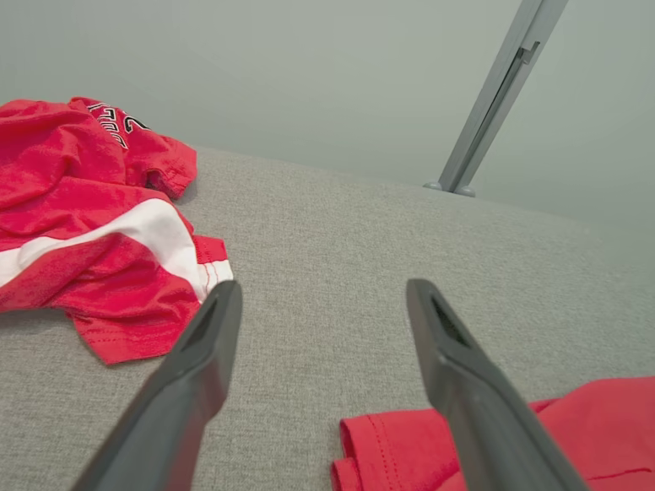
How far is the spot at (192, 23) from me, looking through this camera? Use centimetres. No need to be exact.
About 58cm.

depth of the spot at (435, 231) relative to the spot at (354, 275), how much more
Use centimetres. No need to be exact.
The gap is 8cm.

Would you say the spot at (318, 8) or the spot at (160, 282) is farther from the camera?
I think the spot at (318, 8).

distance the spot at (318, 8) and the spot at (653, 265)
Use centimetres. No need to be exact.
Close to 52cm.

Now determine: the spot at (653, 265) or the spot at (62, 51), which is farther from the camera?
The spot at (62, 51) is deeper.

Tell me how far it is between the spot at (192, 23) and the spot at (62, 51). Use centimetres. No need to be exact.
Approximately 19cm.

